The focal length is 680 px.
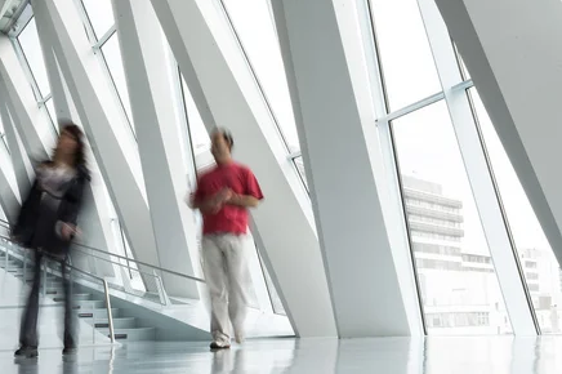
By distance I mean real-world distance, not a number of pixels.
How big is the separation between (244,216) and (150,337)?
7185 mm

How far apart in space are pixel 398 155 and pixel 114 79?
1236 cm

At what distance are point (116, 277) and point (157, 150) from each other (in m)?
8.67

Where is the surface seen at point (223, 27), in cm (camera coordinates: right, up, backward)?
(-110, 306, -1323)

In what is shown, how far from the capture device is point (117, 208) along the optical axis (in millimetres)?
18733

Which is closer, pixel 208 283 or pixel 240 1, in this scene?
pixel 208 283

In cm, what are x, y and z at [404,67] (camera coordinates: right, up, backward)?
(184, 178, -1012)

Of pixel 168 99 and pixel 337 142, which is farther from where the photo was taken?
pixel 168 99

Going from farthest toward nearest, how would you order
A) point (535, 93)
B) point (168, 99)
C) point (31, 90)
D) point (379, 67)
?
point (31, 90), point (168, 99), point (379, 67), point (535, 93)

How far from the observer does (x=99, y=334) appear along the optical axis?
388 inches

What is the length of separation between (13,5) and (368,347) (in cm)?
2307

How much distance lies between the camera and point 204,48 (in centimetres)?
1223

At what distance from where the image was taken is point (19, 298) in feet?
40.0

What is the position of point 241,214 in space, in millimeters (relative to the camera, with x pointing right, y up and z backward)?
(-381, -271, -6651)

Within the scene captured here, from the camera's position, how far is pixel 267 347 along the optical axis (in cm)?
723

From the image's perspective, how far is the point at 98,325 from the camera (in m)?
12.8

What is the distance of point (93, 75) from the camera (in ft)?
64.4

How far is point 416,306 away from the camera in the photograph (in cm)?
1086

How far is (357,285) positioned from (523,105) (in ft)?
12.0

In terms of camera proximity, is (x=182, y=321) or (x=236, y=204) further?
(x=182, y=321)

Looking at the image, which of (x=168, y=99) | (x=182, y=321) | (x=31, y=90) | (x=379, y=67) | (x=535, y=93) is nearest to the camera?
(x=535, y=93)

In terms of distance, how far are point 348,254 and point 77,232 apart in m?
3.59

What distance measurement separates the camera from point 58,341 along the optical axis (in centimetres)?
951
